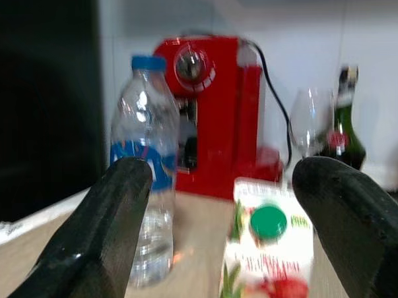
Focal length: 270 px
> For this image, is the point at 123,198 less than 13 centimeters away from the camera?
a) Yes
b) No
a) Yes
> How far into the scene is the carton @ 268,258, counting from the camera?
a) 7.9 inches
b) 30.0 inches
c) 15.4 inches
a) 7.9 inches
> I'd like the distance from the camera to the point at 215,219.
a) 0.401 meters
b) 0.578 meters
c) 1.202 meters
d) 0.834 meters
a) 0.401 meters
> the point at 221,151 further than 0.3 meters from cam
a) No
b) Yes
b) Yes
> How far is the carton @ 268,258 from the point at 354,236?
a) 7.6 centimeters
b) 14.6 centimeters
b) 14.6 centimeters
